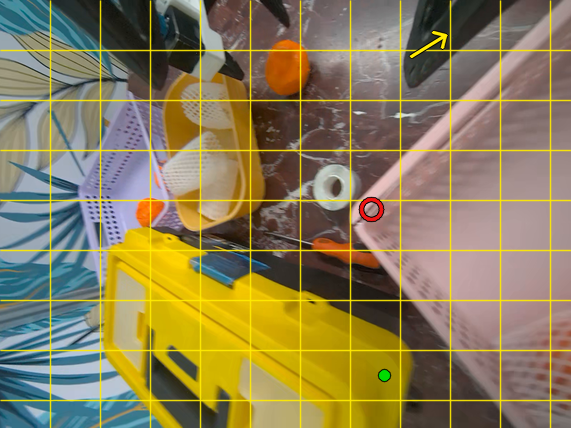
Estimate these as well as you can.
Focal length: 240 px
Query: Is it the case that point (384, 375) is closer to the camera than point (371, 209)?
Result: Yes.
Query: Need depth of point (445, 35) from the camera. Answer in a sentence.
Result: I'd say 2.8 inches.
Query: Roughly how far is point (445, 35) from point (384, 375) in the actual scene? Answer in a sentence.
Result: My estimate is 6.4 inches.
